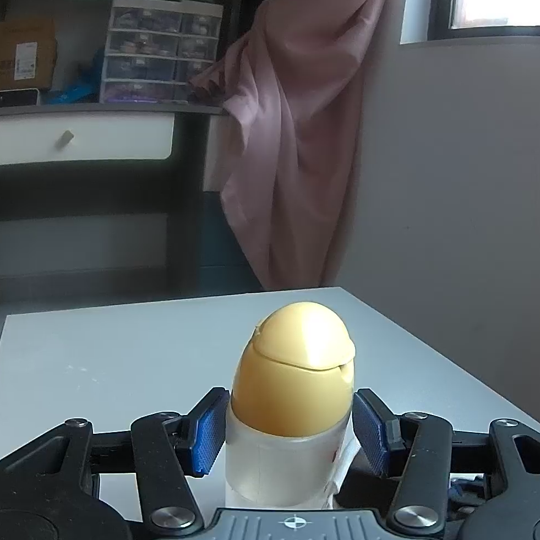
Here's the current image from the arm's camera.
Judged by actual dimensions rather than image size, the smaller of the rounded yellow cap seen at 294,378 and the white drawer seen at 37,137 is the rounded yellow cap.
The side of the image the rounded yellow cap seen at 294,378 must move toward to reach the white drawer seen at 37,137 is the left.
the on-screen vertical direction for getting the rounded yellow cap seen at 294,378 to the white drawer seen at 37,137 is up
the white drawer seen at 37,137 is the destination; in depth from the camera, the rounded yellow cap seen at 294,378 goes farther
